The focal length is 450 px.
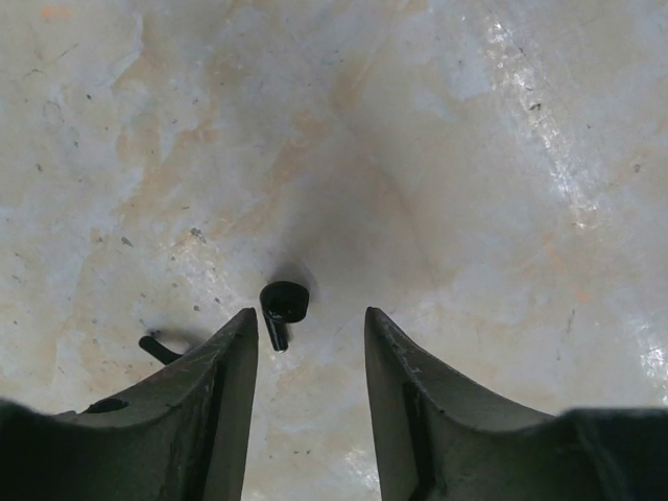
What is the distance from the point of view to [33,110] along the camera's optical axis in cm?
15.6

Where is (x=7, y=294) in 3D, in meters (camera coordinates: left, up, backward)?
(0.140, -0.019, -0.188)

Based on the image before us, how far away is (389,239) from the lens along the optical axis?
15.8cm

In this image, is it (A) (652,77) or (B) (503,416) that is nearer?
(B) (503,416)

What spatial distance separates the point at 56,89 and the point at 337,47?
3.86 inches

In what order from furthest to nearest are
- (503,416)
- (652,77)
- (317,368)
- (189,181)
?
1. (317,368)
2. (189,181)
3. (652,77)
4. (503,416)

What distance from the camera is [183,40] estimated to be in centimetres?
14.1

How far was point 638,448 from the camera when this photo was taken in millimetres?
32

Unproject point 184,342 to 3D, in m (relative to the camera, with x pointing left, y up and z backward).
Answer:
(0.062, -0.038, -0.186)

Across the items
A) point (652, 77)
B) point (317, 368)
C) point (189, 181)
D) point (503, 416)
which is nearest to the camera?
point (503, 416)

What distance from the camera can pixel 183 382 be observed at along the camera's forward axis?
84mm

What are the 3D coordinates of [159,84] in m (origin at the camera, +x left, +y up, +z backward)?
(0.058, 0.055, -0.147)

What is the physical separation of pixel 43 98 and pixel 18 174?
0.033m

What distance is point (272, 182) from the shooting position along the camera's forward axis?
6.11 inches

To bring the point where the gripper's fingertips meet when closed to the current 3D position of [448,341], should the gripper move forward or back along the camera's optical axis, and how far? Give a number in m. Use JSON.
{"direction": "forward", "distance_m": 0.021}

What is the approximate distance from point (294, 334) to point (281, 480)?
8.1cm

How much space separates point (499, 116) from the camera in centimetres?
13.8

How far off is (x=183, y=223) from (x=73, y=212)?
0.146 ft

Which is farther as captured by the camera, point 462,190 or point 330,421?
point 330,421

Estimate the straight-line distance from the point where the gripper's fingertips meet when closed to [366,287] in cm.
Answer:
2.7

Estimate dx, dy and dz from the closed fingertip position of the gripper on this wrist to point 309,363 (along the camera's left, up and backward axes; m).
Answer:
(0.003, -0.024, -0.033)

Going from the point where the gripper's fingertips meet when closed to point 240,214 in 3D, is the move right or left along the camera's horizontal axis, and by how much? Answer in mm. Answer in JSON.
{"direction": "left", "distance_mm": 26}

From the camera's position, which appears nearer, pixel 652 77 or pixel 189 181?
pixel 652 77

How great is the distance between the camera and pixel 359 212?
155mm

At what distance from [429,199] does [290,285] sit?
0.059 m

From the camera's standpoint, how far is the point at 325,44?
13.7cm

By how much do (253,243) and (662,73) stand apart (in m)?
0.136
